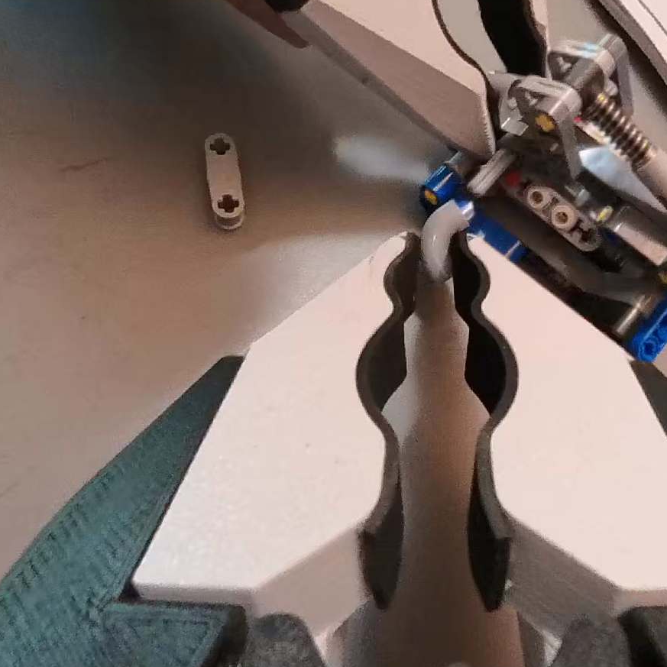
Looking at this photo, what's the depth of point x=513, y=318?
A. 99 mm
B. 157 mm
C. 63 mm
A.

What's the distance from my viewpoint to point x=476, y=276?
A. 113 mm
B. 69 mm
A.

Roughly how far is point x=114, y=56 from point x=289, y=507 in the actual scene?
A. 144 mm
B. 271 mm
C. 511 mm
A.

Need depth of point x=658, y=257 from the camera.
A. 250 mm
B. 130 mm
B.

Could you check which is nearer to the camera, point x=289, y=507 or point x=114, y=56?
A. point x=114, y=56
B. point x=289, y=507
B.

